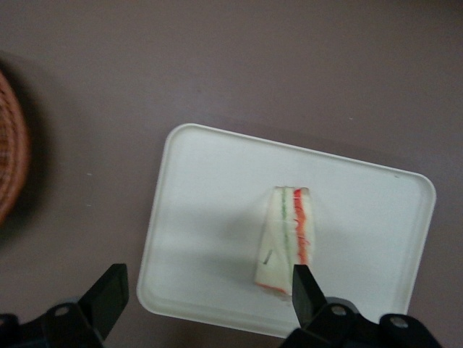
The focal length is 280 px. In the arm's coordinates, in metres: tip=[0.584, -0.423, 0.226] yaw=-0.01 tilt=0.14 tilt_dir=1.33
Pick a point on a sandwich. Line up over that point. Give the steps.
Sandwich: at (286, 243)
Spot straight below the gripper: (218, 211)
Offset right in the picture ≈ 0.086 m
Offset up in the picture ≈ -0.038 m
Picture right, in the arm's axes = (cos(yaw), sin(yaw)) = (cos(-0.01), sin(-0.01)) = (1.000, -0.010)
Picture up, in the arm's axes = (-sin(yaw), cos(yaw)) = (0.010, 1.000)
Move = offset right * picture right + offset up * picture up = 0.086 * (1.000, -0.010) + (-0.038) * (0.010, 1.000) = (0.086, -0.039) m
Target = tip + move = (0.584, -0.423) + (0.086, -0.039) = (0.670, -0.462) m
Length of the move = sqrt(0.086^2 + (-0.039)^2) = 0.094 m
Already lined up (within 0.02 m)? 0.094 >= 0.02, so no
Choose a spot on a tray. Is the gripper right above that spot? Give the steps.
Tray: at (210, 217)
Spot straight below the gripper: (218, 211)
Offset right in the picture ≈ -0.012 m
Offset up in the picture ≈ -0.009 m
Picture right, in the arm's axes = (cos(yaw), sin(yaw)) = (cos(-0.01), sin(-0.01)) = (1.000, -0.010)
Picture up, in the arm's axes = (-sin(yaw), cos(yaw)) = (0.010, 1.000)
Move = offset right * picture right + offset up * picture up = -0.012 * (1.000, -0.010) + (-0.009) * (0.010, 1.000) = (-0.012, -0.009) m
Target = tip + move = (0.584, -0.423) + (-0.012, -0.009) = (0.572, -0.432) m
Length of the move = sqrt((-0.012)^2 + (-0.009)^2) = 0.015 m
Lined up (within 0.02 m)? 0.015 < 0.02, so yes
